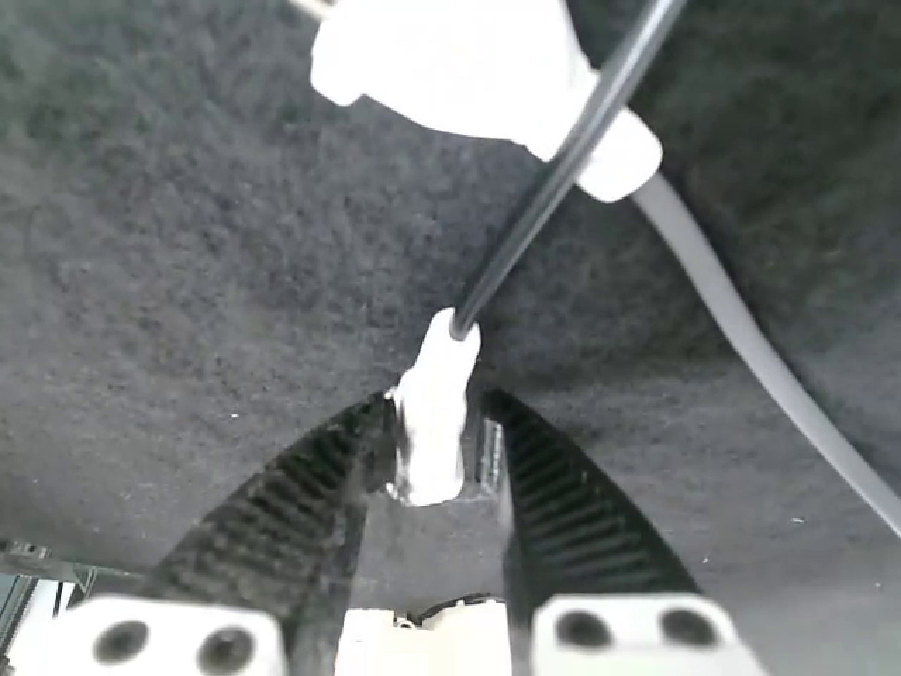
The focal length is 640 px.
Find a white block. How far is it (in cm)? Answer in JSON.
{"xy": [451, 64], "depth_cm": 6.9}
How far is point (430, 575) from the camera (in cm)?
23.1
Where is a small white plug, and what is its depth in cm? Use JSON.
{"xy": [430, 387], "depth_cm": 11.5}
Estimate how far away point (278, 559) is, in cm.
8.7
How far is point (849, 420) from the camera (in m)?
0.13
